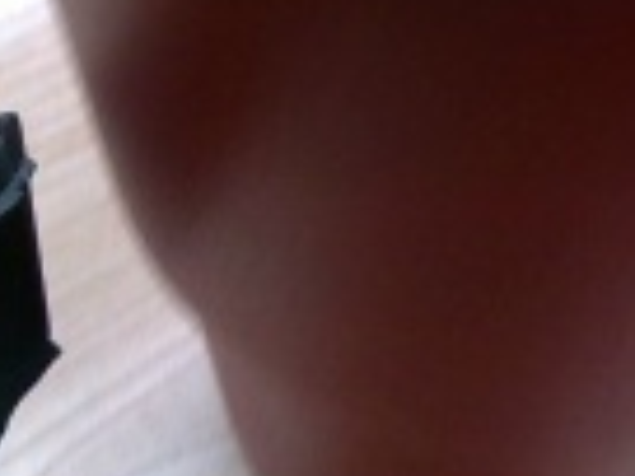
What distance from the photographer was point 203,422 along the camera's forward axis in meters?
0.16

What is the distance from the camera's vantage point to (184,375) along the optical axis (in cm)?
16.8

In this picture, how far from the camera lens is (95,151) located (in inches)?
7.50

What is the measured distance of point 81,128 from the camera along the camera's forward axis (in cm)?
19.3

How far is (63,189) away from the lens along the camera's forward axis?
7.35 inches
